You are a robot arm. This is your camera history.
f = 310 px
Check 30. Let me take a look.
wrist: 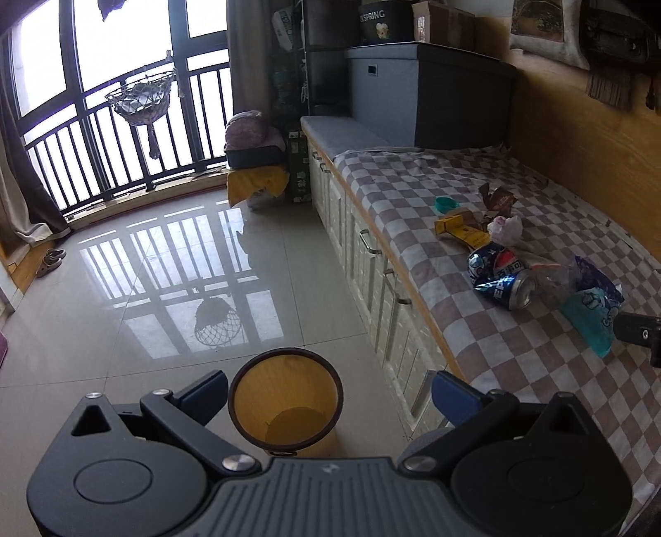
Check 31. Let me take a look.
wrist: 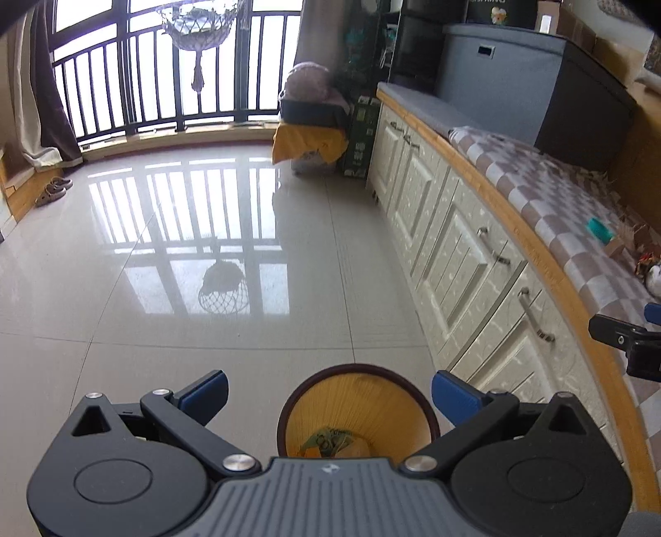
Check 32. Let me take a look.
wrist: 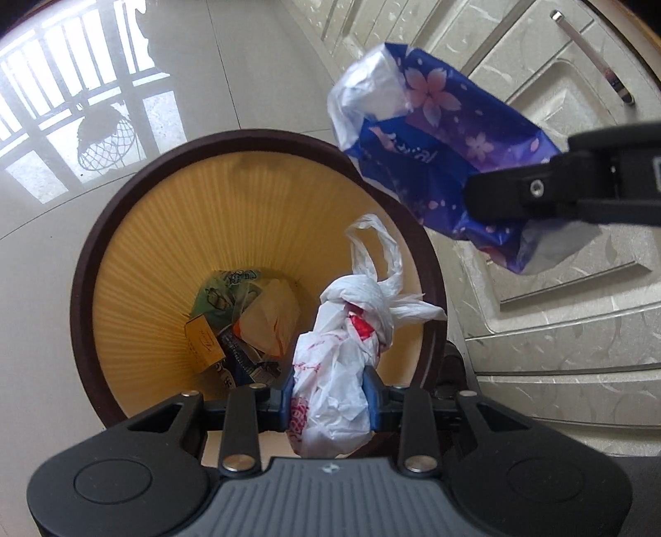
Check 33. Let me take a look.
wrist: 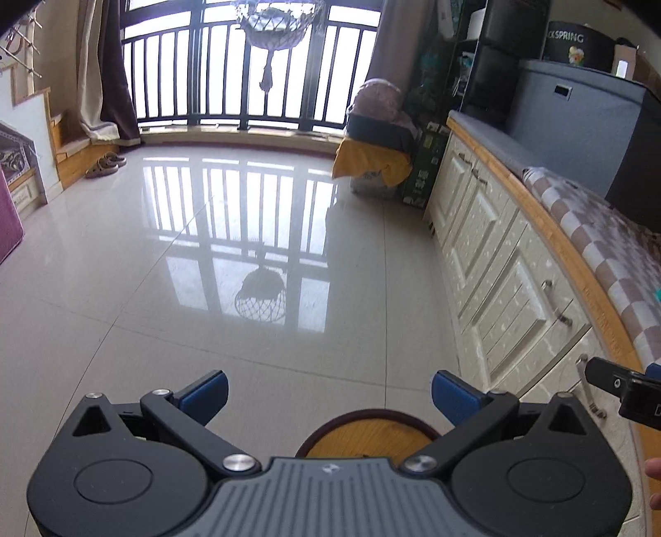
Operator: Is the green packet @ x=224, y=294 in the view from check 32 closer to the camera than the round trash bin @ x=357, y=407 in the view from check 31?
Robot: Yes
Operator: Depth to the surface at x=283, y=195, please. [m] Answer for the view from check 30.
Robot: 1.712 metres
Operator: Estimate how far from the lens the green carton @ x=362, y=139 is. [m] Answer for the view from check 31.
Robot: 1.353 metres
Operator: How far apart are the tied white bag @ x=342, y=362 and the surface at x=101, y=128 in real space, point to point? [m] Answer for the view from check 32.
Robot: 0.658 metres
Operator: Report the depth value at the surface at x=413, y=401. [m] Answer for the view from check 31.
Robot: 0.478 metres
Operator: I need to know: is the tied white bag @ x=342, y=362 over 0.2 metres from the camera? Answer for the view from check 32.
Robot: No
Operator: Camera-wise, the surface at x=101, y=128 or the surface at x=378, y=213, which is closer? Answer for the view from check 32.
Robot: The surface at x=378, y=213
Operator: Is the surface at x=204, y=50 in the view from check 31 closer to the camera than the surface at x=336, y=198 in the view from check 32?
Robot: No
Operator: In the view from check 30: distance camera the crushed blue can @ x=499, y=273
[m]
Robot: 0.399 metres
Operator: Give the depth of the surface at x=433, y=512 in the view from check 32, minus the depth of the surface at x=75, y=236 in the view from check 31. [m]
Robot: -1.010 metres
